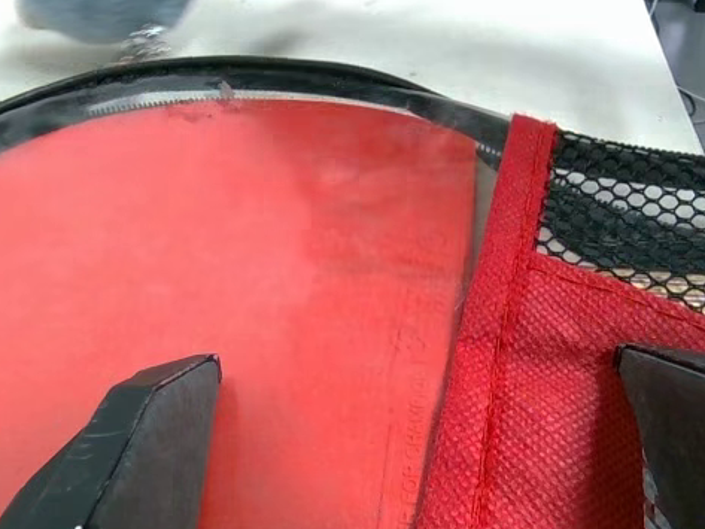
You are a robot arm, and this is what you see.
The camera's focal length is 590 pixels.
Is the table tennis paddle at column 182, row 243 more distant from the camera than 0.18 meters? no
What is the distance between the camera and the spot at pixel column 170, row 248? approx. 0.134 meters
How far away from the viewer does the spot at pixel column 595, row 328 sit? approx. 0.107 meters
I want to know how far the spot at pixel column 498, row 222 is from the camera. approx. 0.121 meters
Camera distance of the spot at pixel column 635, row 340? approx. 0.104 meters
